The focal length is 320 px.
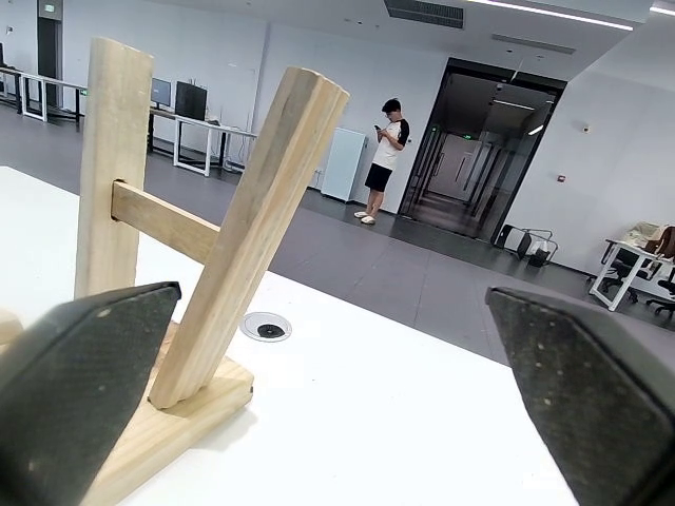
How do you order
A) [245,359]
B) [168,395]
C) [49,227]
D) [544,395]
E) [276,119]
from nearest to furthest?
1. [544,395]
2. [276,119]
3. [168,395]
4. [245,359]
5. [49,227]

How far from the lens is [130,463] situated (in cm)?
17.5

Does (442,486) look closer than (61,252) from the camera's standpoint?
Yes

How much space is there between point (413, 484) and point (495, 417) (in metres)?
0.135

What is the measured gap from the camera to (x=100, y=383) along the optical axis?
0.063 metres

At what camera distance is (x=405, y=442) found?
0.853 feet

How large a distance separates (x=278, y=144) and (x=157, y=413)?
18.2 centimetres

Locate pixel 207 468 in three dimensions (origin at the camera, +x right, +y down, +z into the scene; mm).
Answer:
(-80, 122, 198)

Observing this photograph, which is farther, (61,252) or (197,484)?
(61,252)

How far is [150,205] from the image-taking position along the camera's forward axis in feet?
0.715

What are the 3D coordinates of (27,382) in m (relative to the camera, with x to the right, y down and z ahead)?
(-0.046, 0.017, 0.047)

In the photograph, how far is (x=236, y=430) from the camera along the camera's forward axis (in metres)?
0.228

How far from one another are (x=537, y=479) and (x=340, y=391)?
0.174 metres

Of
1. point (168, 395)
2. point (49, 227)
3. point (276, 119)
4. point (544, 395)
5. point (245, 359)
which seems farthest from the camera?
point (49, 227)

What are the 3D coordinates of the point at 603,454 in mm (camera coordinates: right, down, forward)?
(46, 32, 55)

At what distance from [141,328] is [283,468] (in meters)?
0.180

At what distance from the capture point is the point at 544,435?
0.230 ft

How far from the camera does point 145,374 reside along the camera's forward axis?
0.079 metres

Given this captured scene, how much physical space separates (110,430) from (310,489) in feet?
0.581

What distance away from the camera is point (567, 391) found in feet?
0.207

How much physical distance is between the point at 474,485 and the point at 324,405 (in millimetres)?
126

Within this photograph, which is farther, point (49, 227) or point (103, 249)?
point (49, 227)

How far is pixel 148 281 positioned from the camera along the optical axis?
1.236 ft
